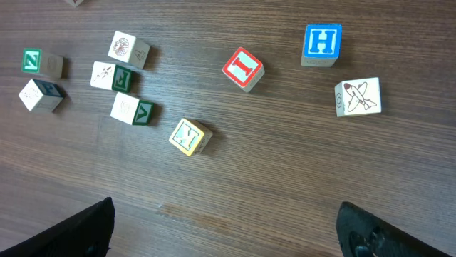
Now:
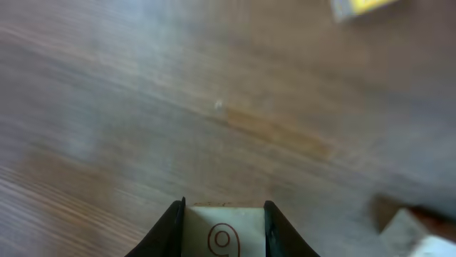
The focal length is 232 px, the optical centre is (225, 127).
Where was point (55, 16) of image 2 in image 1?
[73, 163]
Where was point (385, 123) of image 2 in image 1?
[257, 204]
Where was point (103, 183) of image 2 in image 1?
out of view
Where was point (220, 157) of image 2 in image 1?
[166, 238]
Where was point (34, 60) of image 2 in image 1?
[61, 188]
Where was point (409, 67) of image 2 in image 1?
[258, 169]
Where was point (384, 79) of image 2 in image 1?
[247, 178]
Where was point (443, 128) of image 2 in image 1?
[291, 203]
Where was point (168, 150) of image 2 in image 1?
[136, 236]
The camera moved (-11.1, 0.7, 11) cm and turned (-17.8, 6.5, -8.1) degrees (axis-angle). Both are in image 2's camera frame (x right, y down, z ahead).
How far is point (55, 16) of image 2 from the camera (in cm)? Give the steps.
Same point in image 1: (73, 163)
Lens distortion: small
With the camera's turn undone = (73, 163) rotated by (17.8, -6.5, 8.1) degrees = (31, 64)
Disparity in y = 64 - 16 = 48 px
Pixels from centre = 64 - 127 = -63 px
Depth = (focal length * move down - pixels from centre * move ahead) / disparity = (232 * 0.7 - (-63) * 11) / 48 = (162.4 - (-693)) / 48 = 855.4 / 48 = 17.8 cm
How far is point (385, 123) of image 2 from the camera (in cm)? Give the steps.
Same point in image 1: (257, 204)
Lens distortion: small
With the camera's turn undone = (257, 204) rotated by (17.8, -6.5, 8.1) degrees = (224, 131)
Disparity in x = 224 - 385 = -161 px
Pixels from centre = 224 - 225 = -1 px
Depth = (focal length * move right - pixels from centre * move ahead) / disparity = (232 * (-11.1) - (-1) * 11) / (-161) = (-2575.2 - (-11)) / (-161) = -2564.2 / (-161) = 15.9 cm
